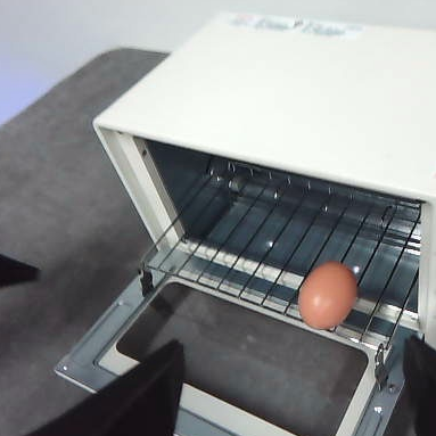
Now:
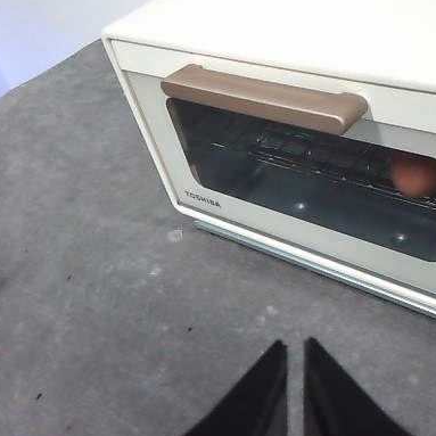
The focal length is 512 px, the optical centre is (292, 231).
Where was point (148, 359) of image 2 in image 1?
hidden
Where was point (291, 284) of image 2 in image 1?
[267, 314]
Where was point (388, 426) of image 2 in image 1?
on the gripper
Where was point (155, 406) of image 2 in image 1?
hidden
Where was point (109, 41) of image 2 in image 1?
[102, 128]
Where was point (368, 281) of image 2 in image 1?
hidden
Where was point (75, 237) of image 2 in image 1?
[73, 279]
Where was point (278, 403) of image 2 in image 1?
on the gripper
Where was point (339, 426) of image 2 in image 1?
on the gripper
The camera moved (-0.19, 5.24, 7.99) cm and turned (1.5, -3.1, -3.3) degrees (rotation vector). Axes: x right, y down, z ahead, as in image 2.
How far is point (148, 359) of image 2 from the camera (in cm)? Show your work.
Match in image 1: hidden, so can't triangulate
Estimated depth ≈ 40.7 cm
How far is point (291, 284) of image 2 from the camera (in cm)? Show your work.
Match in image 1: (267, 314)
Lens distortion: small
Corrected for the turn = (267, 314) rotated by (-1.5, 3.1, 3.3) degrees = (290, 327)
Shift in y = 327 - 284 = 43 px
Pixels from centre = 327 - 231 = 96 px
Depth = (focal length * move down - pixels from centre * move ahead) / shift = (512 * 5.24 - 96 * 7.99) / 43 = (2682.88 - 767.04) / 43 = 1915.84 / 43 = 44.6 cm
